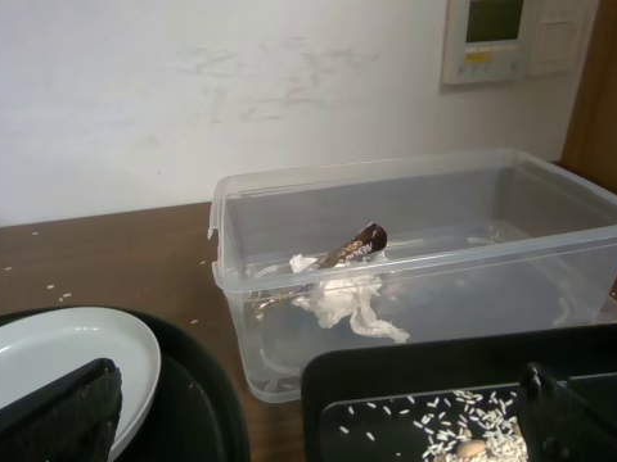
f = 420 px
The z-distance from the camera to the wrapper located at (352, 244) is 0.407 meters.
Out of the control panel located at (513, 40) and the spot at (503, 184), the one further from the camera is the control panel located at (513, 40).
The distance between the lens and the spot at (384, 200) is 0.459 meters.
